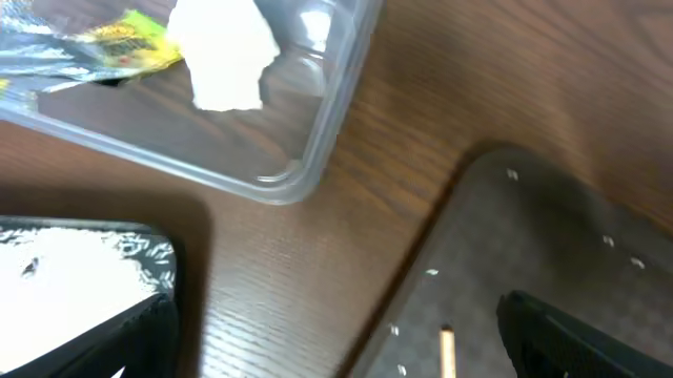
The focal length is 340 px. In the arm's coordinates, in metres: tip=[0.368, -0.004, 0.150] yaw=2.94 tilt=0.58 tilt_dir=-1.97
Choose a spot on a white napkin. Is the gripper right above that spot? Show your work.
White napkin: at (218, 27)
Spot straight below the gripper: (310, 259)
Offset right in the image ≈ -0.065 m
Offset up in the image ≈ 0.152 m
Image right, in the arm's axes = (cos(yaw), sin(yaw)) = (cos(2.94), sin(2.94)) = (-0.980, 0.200)
Image up, in the arm's axes = (-sin(yaw), cos(yaw)) = (-0.200, -0.980)
Move = offset right × image right + offset up × image up = -0.065 × (-0.980, 0.200) + 0.152 × (-0.200, -0.980) = (0.033, -0.162) m
Target = tip + move = (0.368, -0.004) + (0.033, -0.162) = (0.401, -0.166) m
Length of the move = √(0.033² + (-0.162)²) = 0.165 m
Lined up (within 0.02 m)? 0.165 ≥ 0.02, so no
